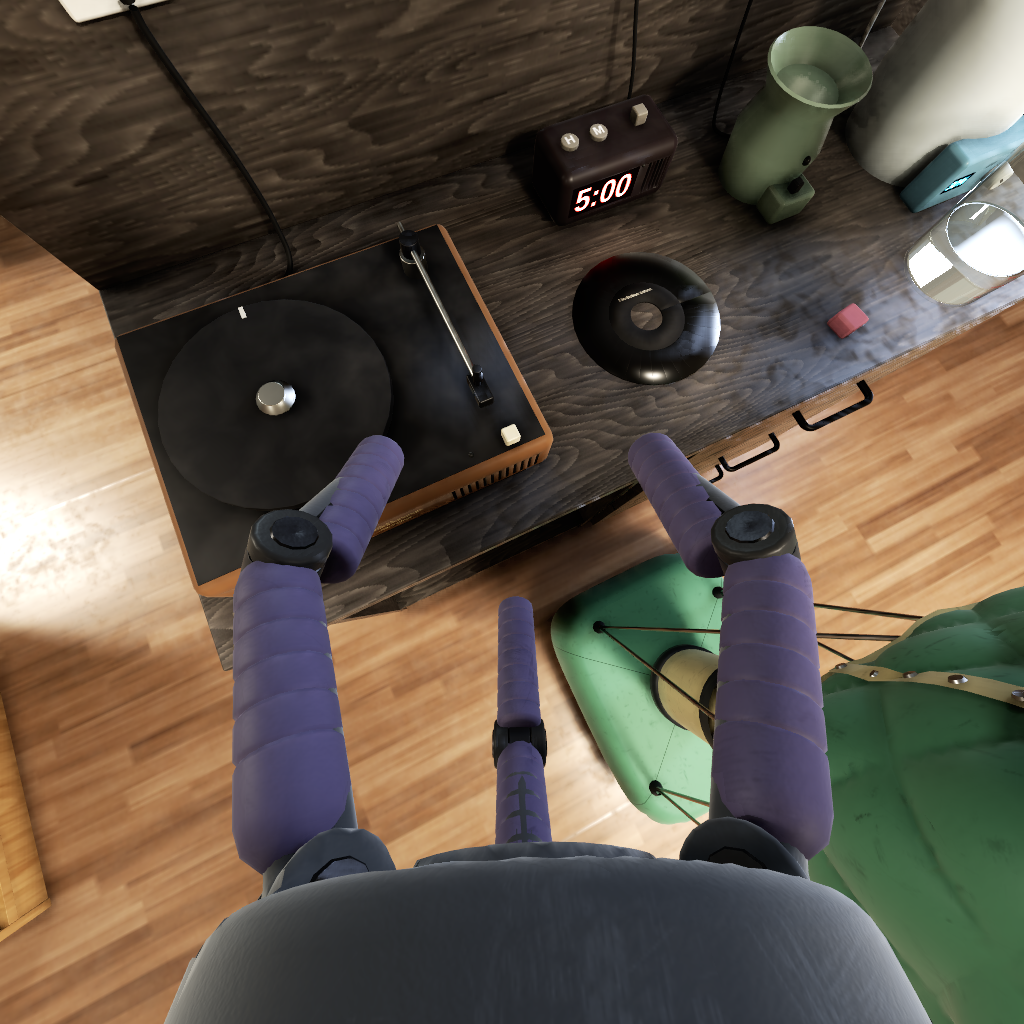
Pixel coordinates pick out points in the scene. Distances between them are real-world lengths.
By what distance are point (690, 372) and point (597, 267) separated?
0.168 metres

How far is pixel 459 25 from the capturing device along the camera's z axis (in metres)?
0.374

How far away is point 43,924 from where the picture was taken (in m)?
0.912

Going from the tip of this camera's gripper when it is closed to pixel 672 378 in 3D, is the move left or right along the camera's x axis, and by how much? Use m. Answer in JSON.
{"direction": "right", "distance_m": 0.180}

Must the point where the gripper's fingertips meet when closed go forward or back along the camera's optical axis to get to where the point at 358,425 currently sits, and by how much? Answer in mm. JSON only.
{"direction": "forward", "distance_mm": 221}

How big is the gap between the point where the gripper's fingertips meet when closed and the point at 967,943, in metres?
0.302

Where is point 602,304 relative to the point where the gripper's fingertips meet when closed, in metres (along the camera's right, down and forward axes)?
(0.104, -0.247, 0.337)

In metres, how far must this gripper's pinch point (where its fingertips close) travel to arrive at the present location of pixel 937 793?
0.285

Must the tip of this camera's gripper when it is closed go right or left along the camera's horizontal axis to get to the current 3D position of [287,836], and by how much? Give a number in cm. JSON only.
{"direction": "left", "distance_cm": 2.8}

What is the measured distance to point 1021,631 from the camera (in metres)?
0.291

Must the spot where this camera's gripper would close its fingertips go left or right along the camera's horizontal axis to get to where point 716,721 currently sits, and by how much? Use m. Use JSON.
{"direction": "right", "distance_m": 0.030}

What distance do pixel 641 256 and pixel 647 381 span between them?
165 millimetres

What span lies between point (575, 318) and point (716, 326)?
0.166 metres

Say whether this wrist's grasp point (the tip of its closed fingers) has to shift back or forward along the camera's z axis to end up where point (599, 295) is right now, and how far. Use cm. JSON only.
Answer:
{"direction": "forward", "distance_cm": 33.9}

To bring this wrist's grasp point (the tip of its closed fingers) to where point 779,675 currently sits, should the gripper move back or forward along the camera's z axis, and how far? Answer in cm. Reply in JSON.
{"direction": "back", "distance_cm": 7.2}

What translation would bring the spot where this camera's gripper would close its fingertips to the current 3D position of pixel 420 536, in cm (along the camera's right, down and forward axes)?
(-9.4, 2.0, 27.6)

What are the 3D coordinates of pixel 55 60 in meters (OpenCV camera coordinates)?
(-0.335, -0.331, 0.293)

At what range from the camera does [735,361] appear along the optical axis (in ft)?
1.514

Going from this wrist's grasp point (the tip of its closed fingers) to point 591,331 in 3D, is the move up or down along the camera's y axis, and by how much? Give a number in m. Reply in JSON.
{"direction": "up", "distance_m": 0.212}

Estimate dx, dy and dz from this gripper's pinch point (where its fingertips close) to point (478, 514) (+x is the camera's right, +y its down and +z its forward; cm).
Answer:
(-3.6, -0.2, 28.3)
